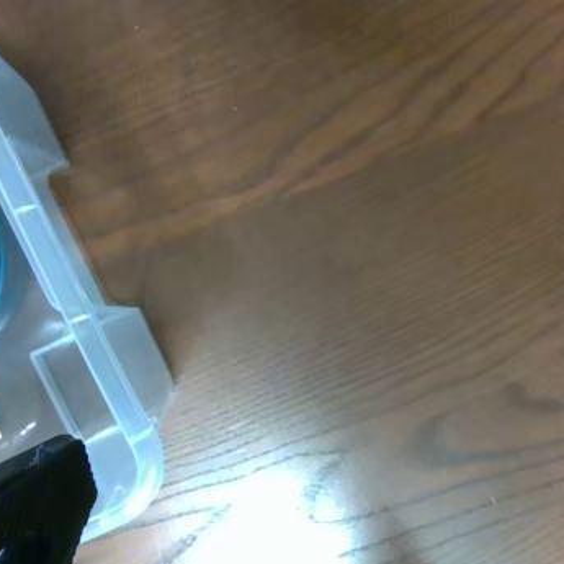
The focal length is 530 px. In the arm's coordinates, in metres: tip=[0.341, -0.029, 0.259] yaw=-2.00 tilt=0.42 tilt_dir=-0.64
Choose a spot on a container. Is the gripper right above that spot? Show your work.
Container: pixel (67, 368)
Spot straight below the gripper: (302, 338)
Error right in the image: about -0.153 m
Error up in the image: about -0.019 m
Image right, in the arm's axes = (cos(yaw), sin(yaw)) = (cos(-2.00), sin(-2.00)) = (-0.416, -0.909)
Image up, in the arm's axes = (-sin(yaw), cos(yaw)) = (0.909, -0.416)
Move = error right * image right + error up * image up = -0.153 * (-0.416, -0.909) + (-0.019) * (0.909, -0.416) = (0.046, 0.147) m
Target = tip + move = (0.341, -0.029) + (0.046, 0.147) = (0.387, 0.118) m
Distance to move = sqrt(0.046^2 + 0.147^2) = 0.154 m
Lined up (within 0.02 m)? 0.154 >= 0.02, so no
